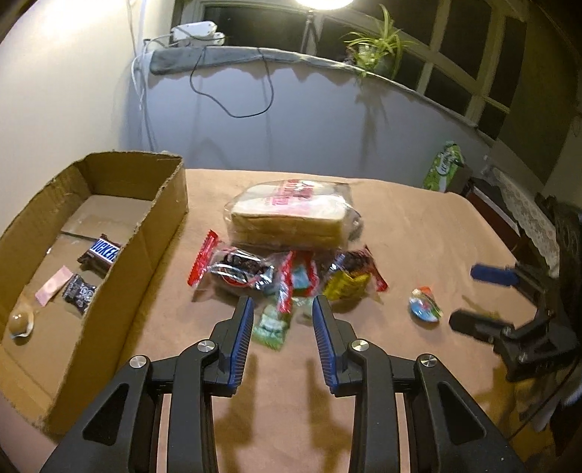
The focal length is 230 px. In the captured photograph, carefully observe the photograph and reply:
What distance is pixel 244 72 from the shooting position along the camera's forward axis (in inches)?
18.89

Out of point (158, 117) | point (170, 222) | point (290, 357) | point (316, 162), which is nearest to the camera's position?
point (290, 357)

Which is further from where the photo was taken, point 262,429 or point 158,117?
point 158,117

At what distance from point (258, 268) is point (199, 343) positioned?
89 millimetres

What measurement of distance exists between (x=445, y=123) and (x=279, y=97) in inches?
24.78

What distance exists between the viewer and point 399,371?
0.064 meters

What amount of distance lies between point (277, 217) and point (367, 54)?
1.984ft

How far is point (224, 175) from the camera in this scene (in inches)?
10.96

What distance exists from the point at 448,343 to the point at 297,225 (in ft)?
0.600

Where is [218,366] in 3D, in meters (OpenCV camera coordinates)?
(-0.025, 0.045, 0.068)

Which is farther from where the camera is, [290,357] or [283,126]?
[283,126]

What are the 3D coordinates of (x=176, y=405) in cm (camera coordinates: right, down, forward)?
(-3.1, 4.6, 4.5)

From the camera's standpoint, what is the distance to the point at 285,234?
18.0 cm

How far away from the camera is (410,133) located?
2.221ft

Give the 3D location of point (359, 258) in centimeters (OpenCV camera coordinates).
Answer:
(5.6, 1.7, 17.9)

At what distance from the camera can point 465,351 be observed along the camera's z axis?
0.512 feet

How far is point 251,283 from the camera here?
0.511 feet

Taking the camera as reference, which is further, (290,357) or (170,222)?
(170,222)

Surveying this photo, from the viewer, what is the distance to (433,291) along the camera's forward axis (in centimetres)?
20.4

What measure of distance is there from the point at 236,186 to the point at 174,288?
0.150 metres

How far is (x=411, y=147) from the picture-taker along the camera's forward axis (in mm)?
718

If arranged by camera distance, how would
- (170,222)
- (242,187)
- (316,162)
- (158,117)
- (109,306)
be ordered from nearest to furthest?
(109,306) < (170,222) < (242,187) < (158,117) < (316,162)

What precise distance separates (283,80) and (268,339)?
615mm
